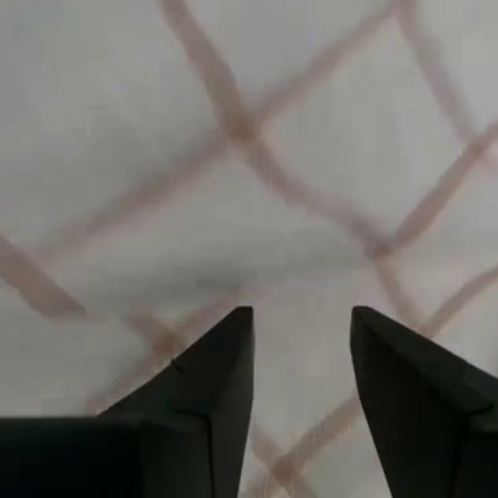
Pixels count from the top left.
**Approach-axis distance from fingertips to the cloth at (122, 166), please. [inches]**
Roughly 0.3in

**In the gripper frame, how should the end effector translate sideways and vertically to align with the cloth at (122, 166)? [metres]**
0.043m left, then 0.039m up

